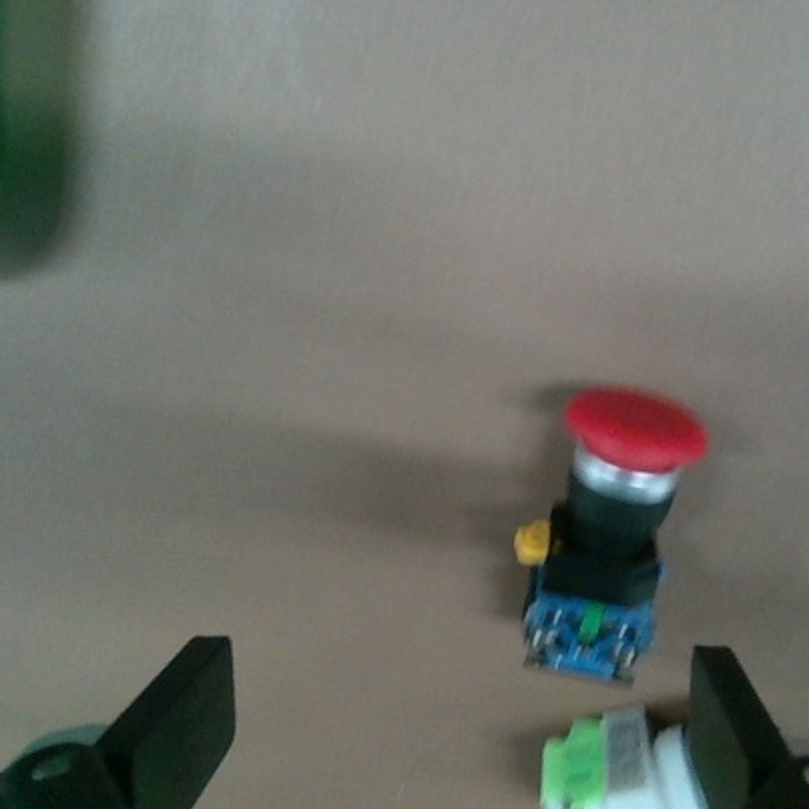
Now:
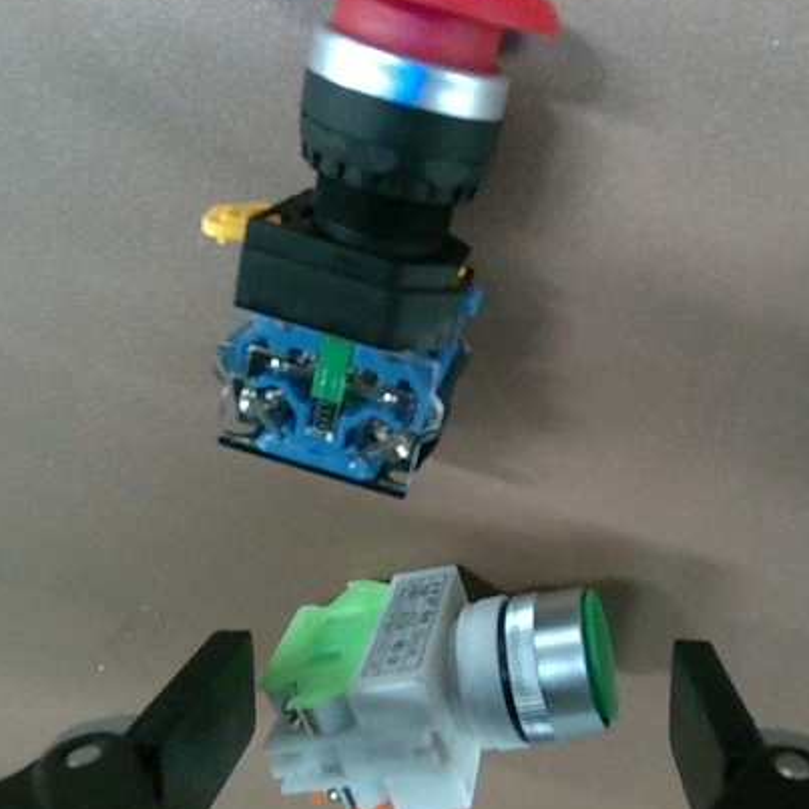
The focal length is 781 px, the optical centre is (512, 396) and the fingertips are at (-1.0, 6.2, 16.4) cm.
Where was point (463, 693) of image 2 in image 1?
[671, 796]
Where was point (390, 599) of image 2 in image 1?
[607, 732]
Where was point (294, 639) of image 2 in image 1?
[551, 764]
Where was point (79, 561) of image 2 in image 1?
[394, 723]
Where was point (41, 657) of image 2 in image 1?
[361, 786]
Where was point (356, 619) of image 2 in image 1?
[588, 747]
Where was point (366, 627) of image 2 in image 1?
[597, 753]
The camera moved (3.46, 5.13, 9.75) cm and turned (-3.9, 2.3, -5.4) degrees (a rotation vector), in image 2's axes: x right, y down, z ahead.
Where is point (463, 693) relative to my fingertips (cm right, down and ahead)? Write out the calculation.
Match in image 1: (671, 796)
Lens distortion: small
Corrected for the turn = (671, 796) rotated by (3.9, -2.3, 5.4) degrees = (600, 740)
Disparity in x = 600 - 463 = 137 px
Pixels from centre = 600 - 512 = 88 px
Depth = (focal length * move right - pixels from centre * move ahead) / disparity = (781 * 3.46 - 88 * 9.75) / 137 = (2702.26 - 858) / 137 = 1844.26 / 137 = 13.5 cm
Right of the camera = (x - centre x) * depth / focal length = (463 - 512) * 13.5 / 781 = -0.8 cm
Down from the camera = (y - centre y) * depth / focal length = (693 - 396) * 13.5 / 781 = 5.1 cm
From the fingertips = (right, down, depth) - fingertips = (-0.8, 5.1, 13.5) - (-1.0, 6.2, 16.4) = (0.2, -1.1, -2.9) cm
Between the fingers? maybe
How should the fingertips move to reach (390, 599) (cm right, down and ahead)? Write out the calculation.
Match in image 1: (607, 732)
Lens distortion: small
Corrected for the turn = (607, 732) rotated by (3.9, -2.3, 5.4) degrees = (545, 675)
Disparity in x = 545 - 390 = 155 px
Pixels from centre = 545 - 512 = 33 px
Depth = (focal length * move right - pixels from centre * move ahead) / disparity = (781 * 3.46 - 33 * 9.75) / 155 = (2702.26 - 321.75) / 155 = 2380.51 / 155 = 15.4 cm
Right of the camera = (x - centre x) * depth / focal length = (390 - 512) * 15.4 / 781 = -2.4 cm
Down from the camera = (y - centre y) * depth / focal length = (599 - 396) * 15.4 / 781 = 4.0 cm
From the fingertips = (right, down, depth) - fingertips = (-2.4, 4.0, 15.4) - (-1.0, 6.2, 16.4) = (-1.4, -2.2, -1.0) cm
Between the fingers? no
